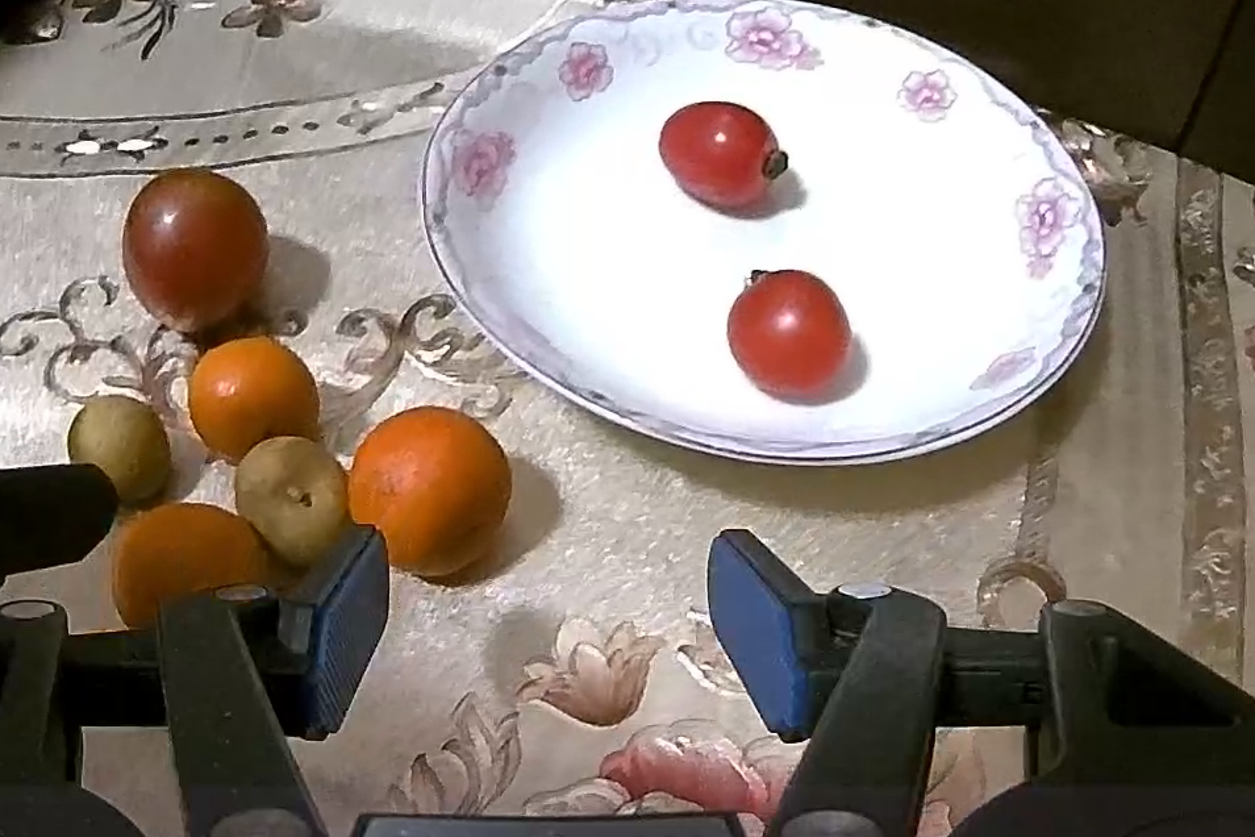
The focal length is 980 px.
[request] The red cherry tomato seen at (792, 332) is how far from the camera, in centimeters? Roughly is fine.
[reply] About 21 cm.
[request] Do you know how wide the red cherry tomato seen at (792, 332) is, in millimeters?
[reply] About 29 mm.
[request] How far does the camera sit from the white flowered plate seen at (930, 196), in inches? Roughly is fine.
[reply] About 11 in.
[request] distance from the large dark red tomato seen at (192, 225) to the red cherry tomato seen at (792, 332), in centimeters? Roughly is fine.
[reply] About 15 cm.
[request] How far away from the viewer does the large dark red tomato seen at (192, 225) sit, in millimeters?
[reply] About 229 mm.
